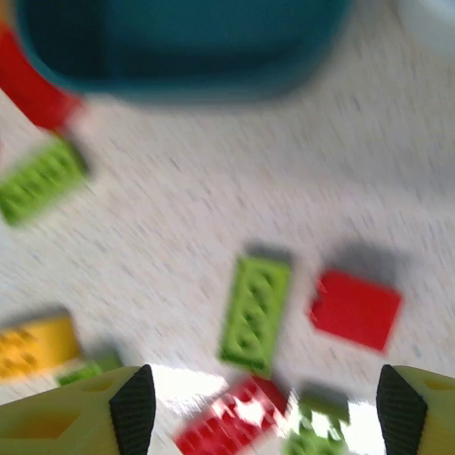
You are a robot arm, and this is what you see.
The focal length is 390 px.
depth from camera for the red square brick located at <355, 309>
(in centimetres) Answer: Approximately 19.2 cm.
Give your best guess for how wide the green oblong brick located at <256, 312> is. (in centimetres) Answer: Approximately 3.3 cm.
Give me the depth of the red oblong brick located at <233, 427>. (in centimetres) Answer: Approximately 21.9 cm.
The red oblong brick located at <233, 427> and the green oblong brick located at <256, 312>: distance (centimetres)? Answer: Approximately 6.7 cm.
